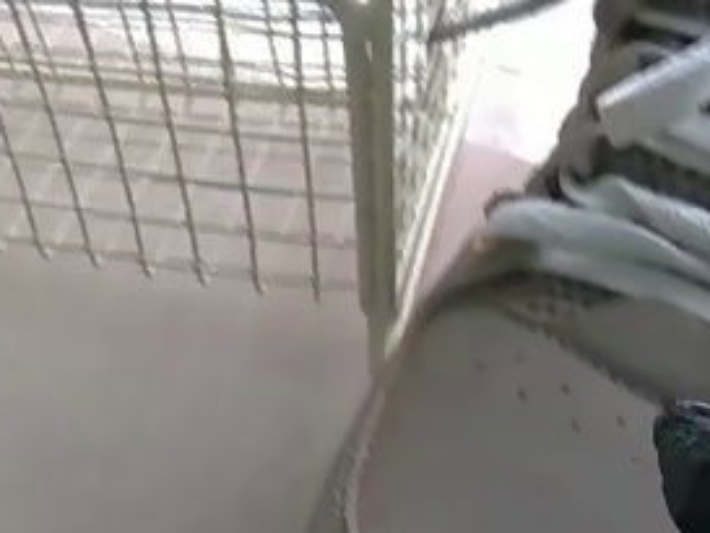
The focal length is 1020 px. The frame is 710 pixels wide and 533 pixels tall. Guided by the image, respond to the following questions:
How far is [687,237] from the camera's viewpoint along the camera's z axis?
16.5 cm

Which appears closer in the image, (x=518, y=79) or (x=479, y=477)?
(x=479, y=477)

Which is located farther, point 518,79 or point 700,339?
point 518,79

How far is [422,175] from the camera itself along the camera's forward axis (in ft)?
0.738

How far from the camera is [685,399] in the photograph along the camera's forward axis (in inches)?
6.27

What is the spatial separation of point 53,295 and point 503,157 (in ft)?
0.409

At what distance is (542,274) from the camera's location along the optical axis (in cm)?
17.4

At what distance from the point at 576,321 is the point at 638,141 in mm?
31

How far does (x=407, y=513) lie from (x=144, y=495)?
0.289 ft

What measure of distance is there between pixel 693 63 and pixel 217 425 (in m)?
0.126

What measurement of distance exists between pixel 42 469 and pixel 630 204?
0.141 m

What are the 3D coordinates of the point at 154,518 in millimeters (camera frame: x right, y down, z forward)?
(-44, 56, 218)

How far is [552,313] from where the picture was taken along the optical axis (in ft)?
0.556

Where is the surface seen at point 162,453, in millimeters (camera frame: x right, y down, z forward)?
(-44, 43, 229)

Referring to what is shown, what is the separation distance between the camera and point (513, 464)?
0.158 metres

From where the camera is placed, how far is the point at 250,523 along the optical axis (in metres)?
0.217

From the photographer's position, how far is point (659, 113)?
0.168 metres

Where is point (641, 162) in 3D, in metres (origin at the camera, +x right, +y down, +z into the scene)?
(0.046, -0.017, 0.175)

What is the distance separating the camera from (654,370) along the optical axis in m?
0.161

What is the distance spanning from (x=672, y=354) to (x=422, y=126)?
0.242ft
